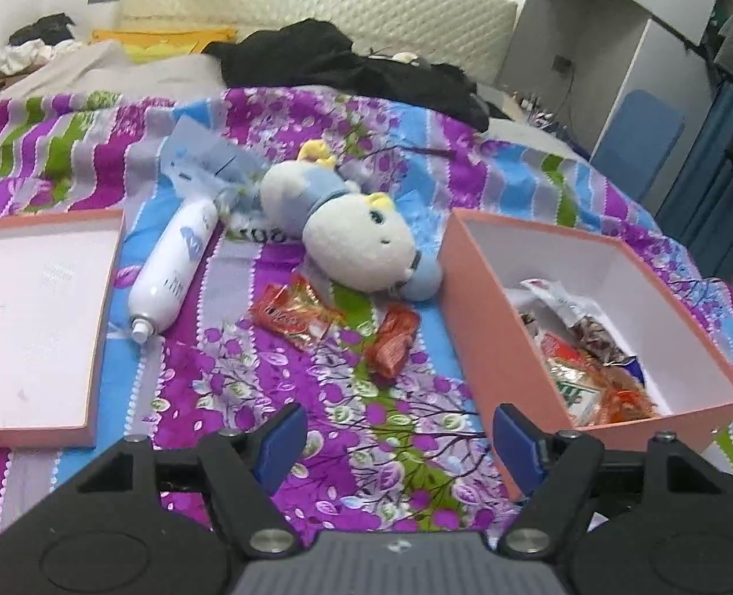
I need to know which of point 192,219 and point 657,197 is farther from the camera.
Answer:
Point 657,197 is the farther one.
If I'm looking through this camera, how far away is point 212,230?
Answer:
0.55 metres, roughly.
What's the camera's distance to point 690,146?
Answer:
Around 1.87 metres.
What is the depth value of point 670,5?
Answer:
I'd say 1.28 metres.
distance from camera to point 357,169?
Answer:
Somewhere near 0.65 metres.
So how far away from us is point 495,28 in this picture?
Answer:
It's roughly 1.75 metres from the lens.
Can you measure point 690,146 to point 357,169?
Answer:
Roughly 2.33 metres.
